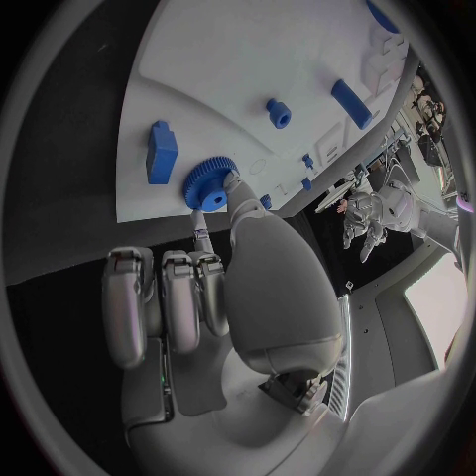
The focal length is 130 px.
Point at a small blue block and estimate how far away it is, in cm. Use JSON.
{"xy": [162, 151], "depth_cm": 5.4}
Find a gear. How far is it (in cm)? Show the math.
Pixel: (208, 183)
Edges: (198, 209), (220, 156)
Size in pixels = √((220 − 198)² + (209 − 156)²) = 57 px
Physical size ≈ 4.9 cm
Distance = focal length × physical size ÷ size in pixels = 130 × 4.9 ÷ 57 = 11.2 cm
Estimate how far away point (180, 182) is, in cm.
11.5
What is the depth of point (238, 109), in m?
0.069
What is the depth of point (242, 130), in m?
0.096
